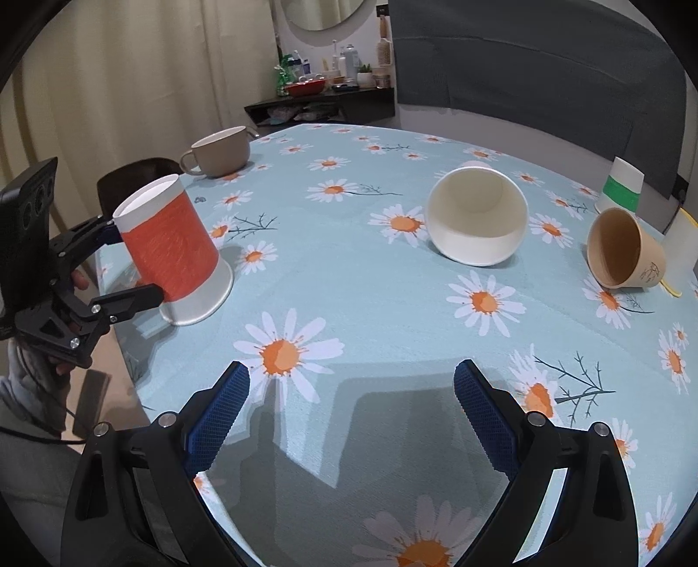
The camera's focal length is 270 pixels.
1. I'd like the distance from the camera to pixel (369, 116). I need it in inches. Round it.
34 in.
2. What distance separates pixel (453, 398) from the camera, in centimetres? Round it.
12 cm.
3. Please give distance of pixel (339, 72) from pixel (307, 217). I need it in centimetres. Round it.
113 cm.
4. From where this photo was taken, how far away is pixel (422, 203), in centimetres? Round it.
25 cm.
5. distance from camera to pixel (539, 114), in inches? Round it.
23 in.
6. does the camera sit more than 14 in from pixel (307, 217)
No.
